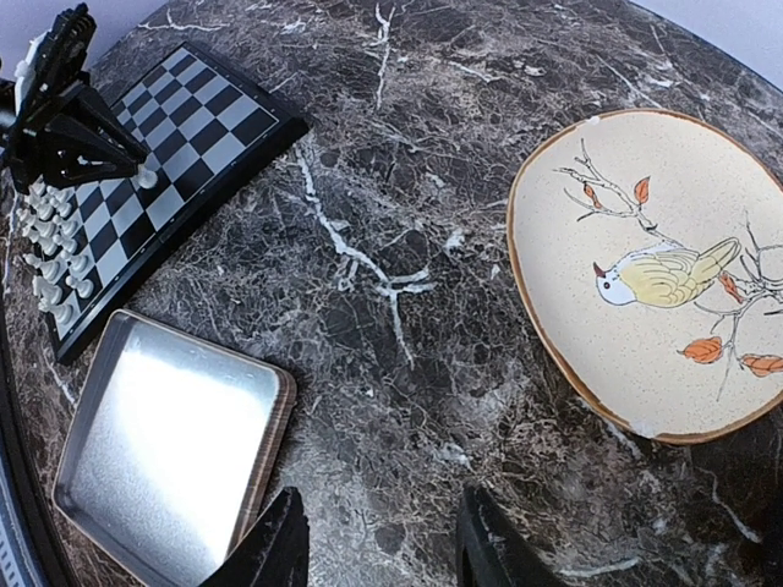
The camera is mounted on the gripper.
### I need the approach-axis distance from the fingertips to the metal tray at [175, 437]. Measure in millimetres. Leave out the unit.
112

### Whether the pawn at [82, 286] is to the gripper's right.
no

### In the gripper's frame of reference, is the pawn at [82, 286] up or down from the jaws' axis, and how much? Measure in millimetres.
29 down

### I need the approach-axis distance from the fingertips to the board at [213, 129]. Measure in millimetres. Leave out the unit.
284

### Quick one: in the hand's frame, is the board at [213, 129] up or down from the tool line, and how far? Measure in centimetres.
7.7 up

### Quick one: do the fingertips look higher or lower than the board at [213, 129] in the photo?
lower

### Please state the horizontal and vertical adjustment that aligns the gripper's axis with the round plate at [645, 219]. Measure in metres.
0.152 right, 0.037 up

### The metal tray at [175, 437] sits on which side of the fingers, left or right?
left

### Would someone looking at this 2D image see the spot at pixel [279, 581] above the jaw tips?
no

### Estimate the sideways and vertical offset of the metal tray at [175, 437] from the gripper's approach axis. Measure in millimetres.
132 left, 98 down

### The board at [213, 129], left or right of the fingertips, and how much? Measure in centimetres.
14.3 left

